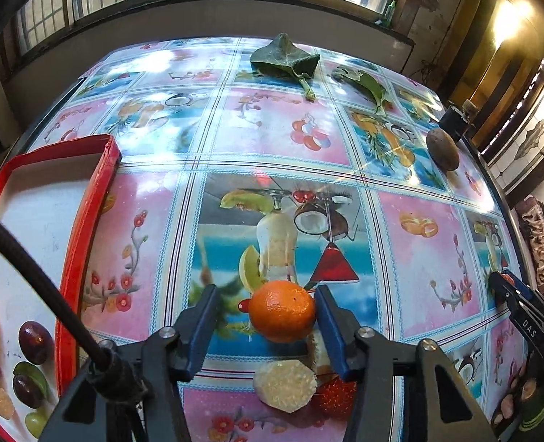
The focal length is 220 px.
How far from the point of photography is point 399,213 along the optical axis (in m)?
0.174

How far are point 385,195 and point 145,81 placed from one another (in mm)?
339

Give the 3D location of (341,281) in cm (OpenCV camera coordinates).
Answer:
(4.5, 3.9, 13.6)

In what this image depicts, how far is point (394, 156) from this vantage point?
0.216 metres

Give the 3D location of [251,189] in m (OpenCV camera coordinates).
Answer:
(-0.015, -0.023, 0.160)

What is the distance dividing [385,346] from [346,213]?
0.367 ft

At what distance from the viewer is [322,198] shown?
166 mm

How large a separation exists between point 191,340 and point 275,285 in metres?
0.048

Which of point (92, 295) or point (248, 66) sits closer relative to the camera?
point (92, 295)

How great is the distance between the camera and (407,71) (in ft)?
3.034

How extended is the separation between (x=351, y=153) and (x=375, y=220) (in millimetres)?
74

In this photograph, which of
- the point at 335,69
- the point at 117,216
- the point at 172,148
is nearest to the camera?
the point at 117,216

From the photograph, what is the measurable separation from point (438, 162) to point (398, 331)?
23.0 centimetres

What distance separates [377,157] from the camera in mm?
207

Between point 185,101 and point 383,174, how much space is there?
0.736 ft

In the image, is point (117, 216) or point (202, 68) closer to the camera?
point (117, 216)

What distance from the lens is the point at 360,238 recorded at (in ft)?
0.506

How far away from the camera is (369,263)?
0.145 meters

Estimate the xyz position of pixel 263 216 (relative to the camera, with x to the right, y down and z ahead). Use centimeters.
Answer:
(-0.6, -0.3, 15.0)

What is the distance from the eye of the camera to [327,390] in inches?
3.41

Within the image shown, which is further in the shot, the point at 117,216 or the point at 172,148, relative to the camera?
the point at 172,148

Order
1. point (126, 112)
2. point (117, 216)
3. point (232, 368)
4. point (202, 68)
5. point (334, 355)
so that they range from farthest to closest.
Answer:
point (202, 68) → point (126, 112) → point (117, 216) → point (232, 368) → point (334, 355)

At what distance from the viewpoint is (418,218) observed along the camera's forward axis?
6.90 inches
